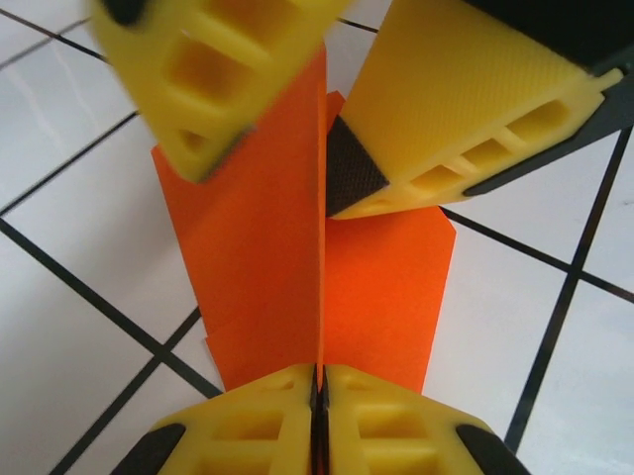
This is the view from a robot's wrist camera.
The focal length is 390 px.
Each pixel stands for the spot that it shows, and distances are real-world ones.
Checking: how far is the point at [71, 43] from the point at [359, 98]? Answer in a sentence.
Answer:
My estimate is 23.0 cm.
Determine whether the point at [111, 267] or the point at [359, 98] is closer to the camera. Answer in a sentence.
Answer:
The point at [359, 98] is closest.
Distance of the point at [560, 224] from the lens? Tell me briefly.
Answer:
Looks like 14.5 cm.
